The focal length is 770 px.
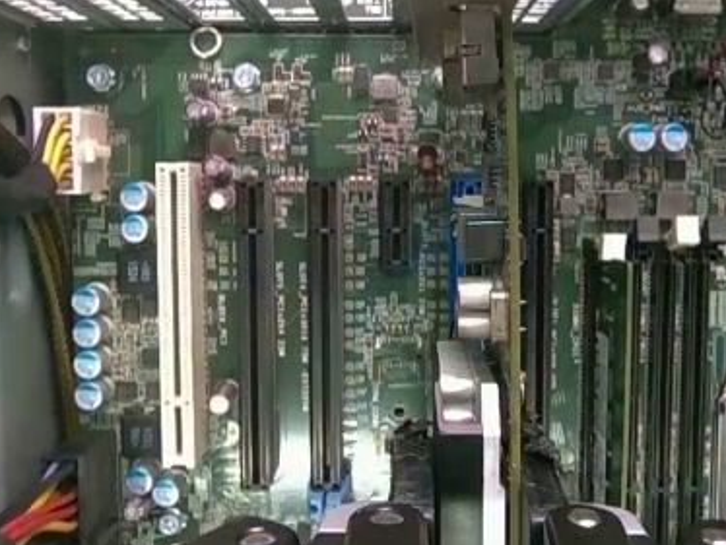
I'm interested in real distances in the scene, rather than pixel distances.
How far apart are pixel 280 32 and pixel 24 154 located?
0.076 metres

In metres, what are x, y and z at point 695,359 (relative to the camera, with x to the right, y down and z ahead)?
(0.100, 0.026, 0.223)

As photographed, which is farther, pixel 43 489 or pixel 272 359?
pixel 272 359

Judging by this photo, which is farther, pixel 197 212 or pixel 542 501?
pixel 197 212

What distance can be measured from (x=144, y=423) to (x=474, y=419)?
0.128 metres

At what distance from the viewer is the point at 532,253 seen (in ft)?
0.723

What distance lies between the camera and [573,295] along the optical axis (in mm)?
224

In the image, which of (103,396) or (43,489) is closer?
(43,489)

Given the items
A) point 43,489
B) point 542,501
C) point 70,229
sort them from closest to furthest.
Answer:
point 542,501 < point 43,489 < point 70,229

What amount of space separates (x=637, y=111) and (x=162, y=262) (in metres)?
0.144

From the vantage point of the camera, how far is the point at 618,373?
225 mm

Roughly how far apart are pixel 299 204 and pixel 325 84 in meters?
0.036

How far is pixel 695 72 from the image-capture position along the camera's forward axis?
198mm

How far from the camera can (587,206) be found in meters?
0.222

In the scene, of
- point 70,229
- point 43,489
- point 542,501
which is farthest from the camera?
point 70,229

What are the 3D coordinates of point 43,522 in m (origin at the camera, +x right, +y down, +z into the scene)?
(-0.080, 0.063, 0.204)

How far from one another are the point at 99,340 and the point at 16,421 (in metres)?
0.030

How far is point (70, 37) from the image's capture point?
223 millimetres

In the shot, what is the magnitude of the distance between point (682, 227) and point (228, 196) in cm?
12.7

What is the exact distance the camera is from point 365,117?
0.729 ft

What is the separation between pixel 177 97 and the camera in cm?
22.5

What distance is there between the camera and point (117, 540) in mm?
233

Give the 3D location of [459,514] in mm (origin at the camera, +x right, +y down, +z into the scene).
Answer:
(17, 42, 136)
